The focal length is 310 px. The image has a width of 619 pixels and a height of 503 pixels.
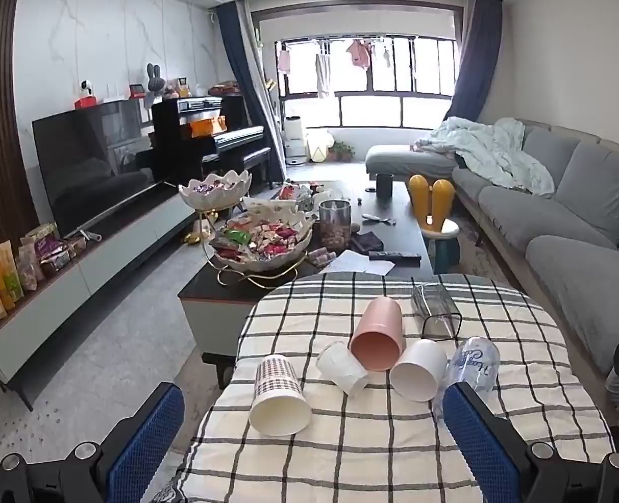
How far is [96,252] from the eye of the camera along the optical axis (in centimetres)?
134.7

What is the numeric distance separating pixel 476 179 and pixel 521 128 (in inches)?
40.42

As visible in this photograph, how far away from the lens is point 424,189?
139.2 centimetres

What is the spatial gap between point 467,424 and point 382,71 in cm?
490.8

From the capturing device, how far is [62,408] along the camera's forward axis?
2.841 feet

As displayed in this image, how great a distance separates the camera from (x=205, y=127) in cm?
230.4

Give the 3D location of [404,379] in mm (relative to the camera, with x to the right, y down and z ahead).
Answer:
(124, 162, 366)

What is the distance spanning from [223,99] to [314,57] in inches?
66.10

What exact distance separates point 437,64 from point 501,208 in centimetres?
367.6

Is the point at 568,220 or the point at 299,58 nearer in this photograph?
the point at 568,220

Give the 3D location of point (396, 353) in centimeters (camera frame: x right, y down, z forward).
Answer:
(12.2, 14.0, 40.8)

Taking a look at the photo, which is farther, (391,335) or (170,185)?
(170,185)

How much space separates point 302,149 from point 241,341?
4.563 metres

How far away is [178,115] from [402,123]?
3.408 meters

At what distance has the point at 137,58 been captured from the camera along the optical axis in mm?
1896

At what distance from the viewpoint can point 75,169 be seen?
1439mm

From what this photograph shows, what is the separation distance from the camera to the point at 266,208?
978 millimetres

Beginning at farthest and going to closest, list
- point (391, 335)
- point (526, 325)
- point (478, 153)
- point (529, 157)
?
point (478, 153) → point (529, 157) → point (526, 325) → point (391, 335)

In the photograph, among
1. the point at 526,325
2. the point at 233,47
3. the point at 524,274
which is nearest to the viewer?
the point at 526,325

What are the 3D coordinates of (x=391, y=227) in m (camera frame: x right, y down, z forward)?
(0.303, -0.093, 1.142)

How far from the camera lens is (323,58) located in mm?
3825

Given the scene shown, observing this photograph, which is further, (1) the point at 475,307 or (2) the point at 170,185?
(2) the point at 170,185

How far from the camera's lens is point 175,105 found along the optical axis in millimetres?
2112
